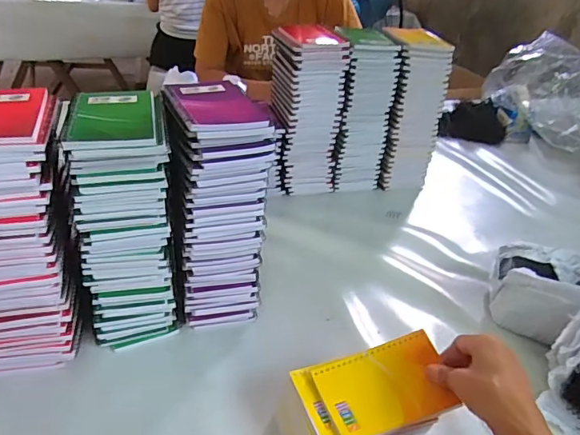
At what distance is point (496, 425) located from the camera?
0.388m

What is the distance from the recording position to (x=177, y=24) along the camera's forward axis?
2166 mm

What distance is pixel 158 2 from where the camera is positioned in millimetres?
2167

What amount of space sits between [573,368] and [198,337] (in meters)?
0.435

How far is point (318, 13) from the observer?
139.3cm

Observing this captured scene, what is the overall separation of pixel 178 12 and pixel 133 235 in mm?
1935

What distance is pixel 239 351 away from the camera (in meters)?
0.576

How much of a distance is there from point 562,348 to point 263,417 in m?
0.344

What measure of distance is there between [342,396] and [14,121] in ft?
1.372

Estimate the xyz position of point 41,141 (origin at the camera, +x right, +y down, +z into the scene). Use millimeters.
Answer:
(-225, -69, 417)

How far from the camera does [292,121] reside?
0.837 meters

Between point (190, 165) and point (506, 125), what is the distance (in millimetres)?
1002

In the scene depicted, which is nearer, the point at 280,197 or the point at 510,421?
the point at 510,421

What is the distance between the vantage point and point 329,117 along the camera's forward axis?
2.766 ft

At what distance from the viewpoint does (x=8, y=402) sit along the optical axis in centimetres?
48.7

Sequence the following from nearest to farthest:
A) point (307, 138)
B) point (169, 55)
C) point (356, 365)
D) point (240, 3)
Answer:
1. point (356, 365)
2. point (307, 138)
3. point (240, 3)
4. point (169, 55)

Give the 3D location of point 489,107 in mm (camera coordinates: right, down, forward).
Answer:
(517, -286, 1265)

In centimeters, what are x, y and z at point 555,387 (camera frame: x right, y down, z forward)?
(30.7, 19.7, 56.8)

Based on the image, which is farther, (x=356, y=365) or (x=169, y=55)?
(x=169, y=55)

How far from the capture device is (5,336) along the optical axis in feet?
1.630

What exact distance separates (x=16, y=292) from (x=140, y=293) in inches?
5.05

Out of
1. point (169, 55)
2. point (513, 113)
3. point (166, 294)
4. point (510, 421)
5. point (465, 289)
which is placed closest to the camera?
point (510, 421)

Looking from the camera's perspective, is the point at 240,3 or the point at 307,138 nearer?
the point at 307,138
